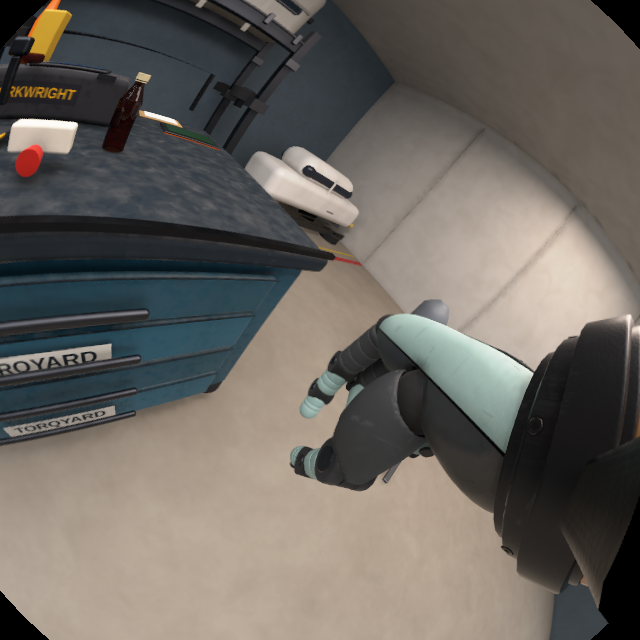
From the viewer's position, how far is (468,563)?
1.07 meters

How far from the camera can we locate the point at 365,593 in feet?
2.30

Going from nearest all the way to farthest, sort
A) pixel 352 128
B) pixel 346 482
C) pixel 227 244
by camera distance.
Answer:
pixel 346 482
pixel 227 244
pixel 352 128

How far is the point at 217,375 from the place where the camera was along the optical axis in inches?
38.47

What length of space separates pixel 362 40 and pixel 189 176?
4924 millimetres

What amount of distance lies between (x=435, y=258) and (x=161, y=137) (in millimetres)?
3899

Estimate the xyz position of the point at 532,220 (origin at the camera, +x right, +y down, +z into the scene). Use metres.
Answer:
(3.199, -1.498, 2.640)

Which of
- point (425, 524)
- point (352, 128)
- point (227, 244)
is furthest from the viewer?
point (352, 128)

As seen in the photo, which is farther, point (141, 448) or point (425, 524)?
point (425, 524)

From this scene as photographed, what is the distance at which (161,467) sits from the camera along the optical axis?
2.386 ft

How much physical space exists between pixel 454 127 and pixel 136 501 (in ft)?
18.39

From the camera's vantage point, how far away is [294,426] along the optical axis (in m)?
1.29

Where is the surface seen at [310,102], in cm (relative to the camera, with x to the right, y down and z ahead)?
(-16.5, -378.9, 325.2)

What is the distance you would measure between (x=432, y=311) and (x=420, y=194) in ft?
9.58

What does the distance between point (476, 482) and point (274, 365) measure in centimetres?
152.6

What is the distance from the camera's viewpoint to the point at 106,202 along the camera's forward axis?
289 millimetres

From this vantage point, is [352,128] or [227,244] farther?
[352,128]

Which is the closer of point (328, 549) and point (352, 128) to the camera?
point (328, 549)

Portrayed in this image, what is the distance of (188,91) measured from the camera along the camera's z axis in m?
2.08

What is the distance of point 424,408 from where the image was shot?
63mm

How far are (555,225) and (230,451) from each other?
4633 millimetres

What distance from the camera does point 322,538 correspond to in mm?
876

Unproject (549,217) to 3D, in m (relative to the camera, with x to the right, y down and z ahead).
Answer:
(3.452, -1.542, 2.453)
